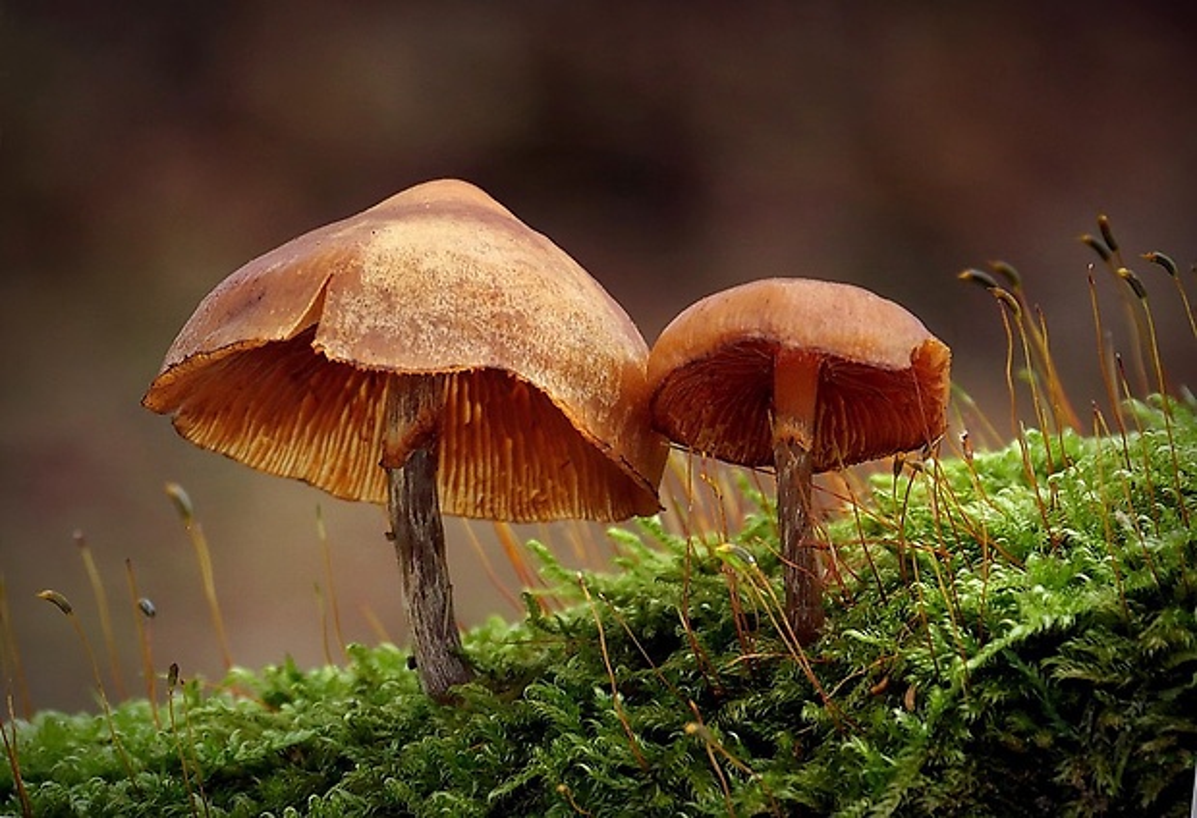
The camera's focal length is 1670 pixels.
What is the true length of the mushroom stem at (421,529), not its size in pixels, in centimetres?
2.1 cm

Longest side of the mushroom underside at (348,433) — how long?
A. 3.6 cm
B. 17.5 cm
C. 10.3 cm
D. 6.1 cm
A.

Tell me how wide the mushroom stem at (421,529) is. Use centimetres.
0.3 cm

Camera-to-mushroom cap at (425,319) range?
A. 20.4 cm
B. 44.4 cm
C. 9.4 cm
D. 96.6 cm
C.

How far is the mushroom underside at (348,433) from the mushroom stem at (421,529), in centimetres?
1.7 cm

